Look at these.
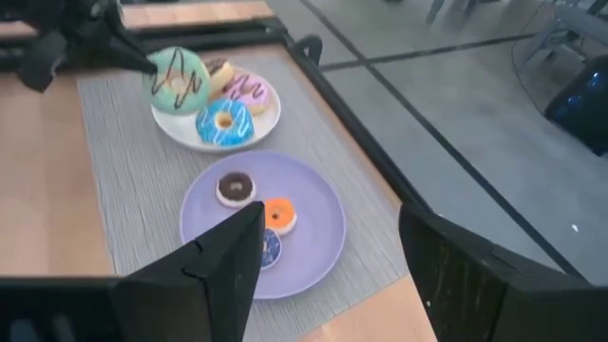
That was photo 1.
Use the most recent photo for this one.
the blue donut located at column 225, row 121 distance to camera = 18 inches.
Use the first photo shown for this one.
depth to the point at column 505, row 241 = 62 inches.
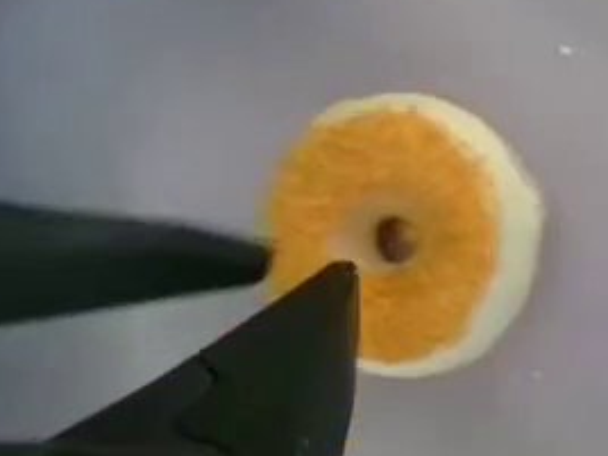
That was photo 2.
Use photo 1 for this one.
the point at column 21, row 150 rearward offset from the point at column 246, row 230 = 12 inches.
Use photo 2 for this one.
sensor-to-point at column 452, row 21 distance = 5 inches.
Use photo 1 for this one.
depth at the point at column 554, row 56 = 113 inches.
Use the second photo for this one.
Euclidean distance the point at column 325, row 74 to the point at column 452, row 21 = 1 inch.
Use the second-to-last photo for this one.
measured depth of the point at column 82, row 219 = 14 inches.
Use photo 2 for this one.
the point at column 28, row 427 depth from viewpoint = 7 inches.
